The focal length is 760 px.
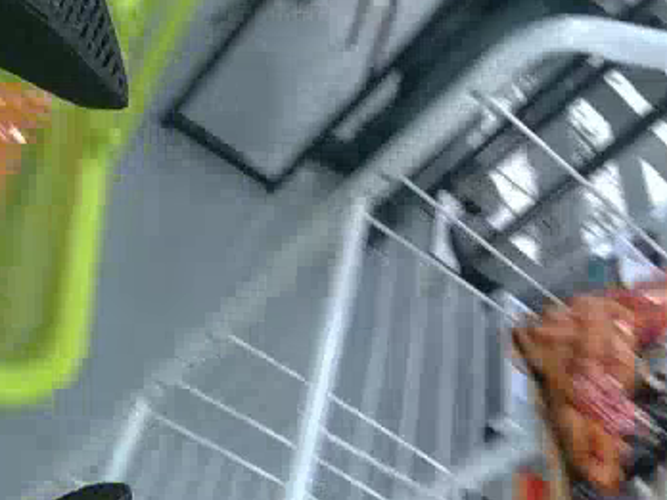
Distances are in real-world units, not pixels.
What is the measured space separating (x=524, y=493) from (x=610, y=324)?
106mm

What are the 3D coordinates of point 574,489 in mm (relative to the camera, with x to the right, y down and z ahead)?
(115, 115, 346)

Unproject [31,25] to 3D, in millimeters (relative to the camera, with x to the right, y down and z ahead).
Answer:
(-49, -37, 132)

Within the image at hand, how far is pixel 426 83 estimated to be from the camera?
1504 millimetres

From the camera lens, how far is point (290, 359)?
1440mm

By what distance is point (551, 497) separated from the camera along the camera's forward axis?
14.10 inches

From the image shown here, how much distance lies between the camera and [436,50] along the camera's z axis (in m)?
1.49

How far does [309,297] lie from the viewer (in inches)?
61.19

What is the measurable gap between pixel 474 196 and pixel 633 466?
1601 mm

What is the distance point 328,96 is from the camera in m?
1.96

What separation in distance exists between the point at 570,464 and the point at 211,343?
27.7 centimetres

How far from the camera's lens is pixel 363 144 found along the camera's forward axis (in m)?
1.62

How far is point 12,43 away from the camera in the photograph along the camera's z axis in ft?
0.46

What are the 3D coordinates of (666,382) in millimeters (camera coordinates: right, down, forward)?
(168, 67, 362)

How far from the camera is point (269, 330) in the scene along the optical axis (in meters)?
1.48
